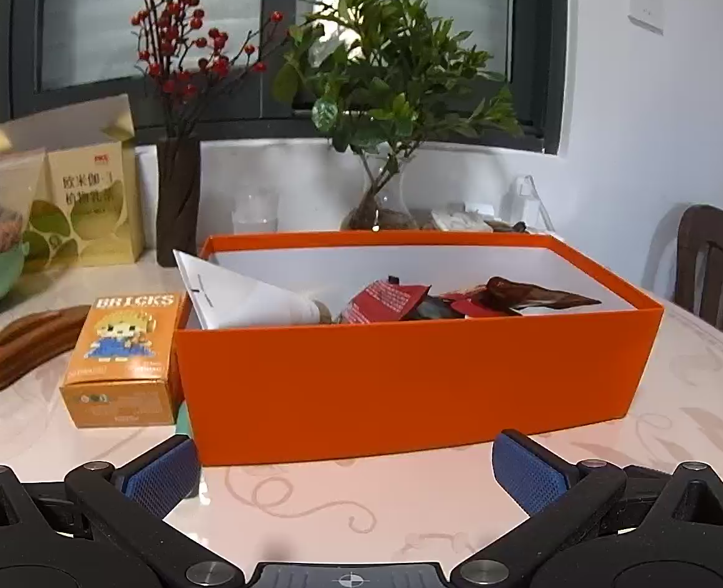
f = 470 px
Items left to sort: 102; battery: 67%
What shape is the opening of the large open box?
The opening is rectangular.
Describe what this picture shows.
A two-jawed gripper faces a table holding an open box of assorted items, with a smaller packaged box, a carton and plants in vases around it.
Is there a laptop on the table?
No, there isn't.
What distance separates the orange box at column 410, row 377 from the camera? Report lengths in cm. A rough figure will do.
I'd estimate 26 centimetres.
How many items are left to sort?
102 items
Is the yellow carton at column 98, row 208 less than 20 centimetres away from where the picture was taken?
Nope.
